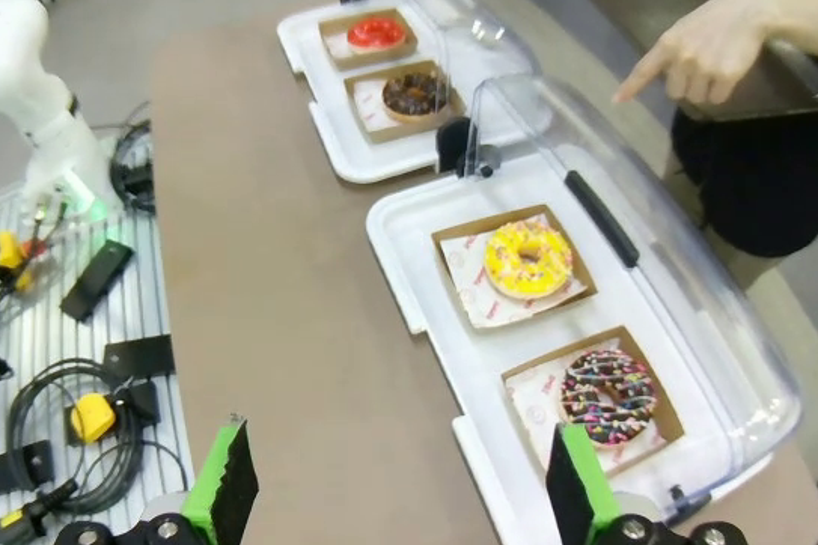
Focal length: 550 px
please estimate depth for the yellow donut 56.5cm or so.
Looking at the yellow donut, how wide is it? 9.2cm or so.
Camera-to-cardboard box at <333, 30> range? Approximately 86.8cm.
Tell me the distance between the cardboard box at <333, 30> and the yellow donut at <528, 255>. roughly 55.6cm
